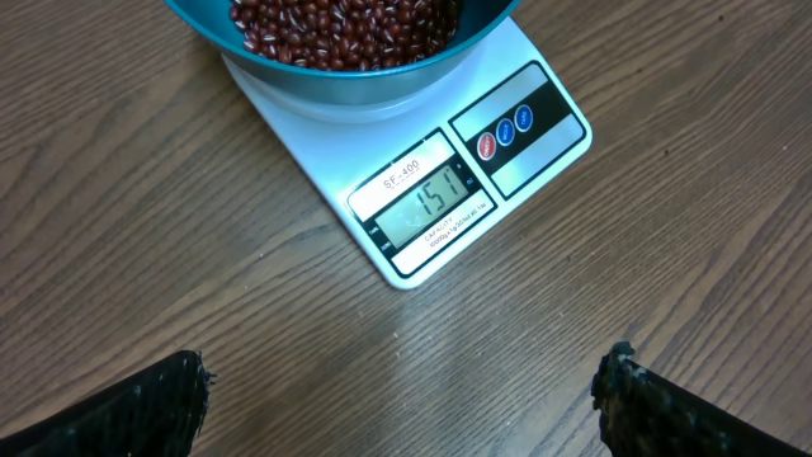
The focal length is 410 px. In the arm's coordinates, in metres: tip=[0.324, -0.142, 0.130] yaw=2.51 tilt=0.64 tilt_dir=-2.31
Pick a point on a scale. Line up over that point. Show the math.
Scale: at (317, 140)
Spot straight below the gripper: (385, 332)
Error right in the image ≈ -0.039 m
Error up in the image ≈ 0.103 m
Image right, in the arm's axes = (cos(yaw), sin(yaw)) = (cos(2.51), sin(2.51)) = (-0.807, 0.590)
Image up, in the arm's axes = (-sin(yaw), cos(yaw)) = (-0.590, -0.807)
Move = error right × image right + error up × image up = -0.039 × (-0.807, 0.590) + 0.103 × (-0.590, -0.807) = (-0.029, -0.106) m
New position = tip + move = (0.324, -0.142) + (-0.029, -0.106) = (0.295, -0.248) m
Length of the move = √((-0.029)² + (-0.106)²) = 0.110 m
Already lined up (within 0.02 m)? 0.110 ≥ 0.02, so no
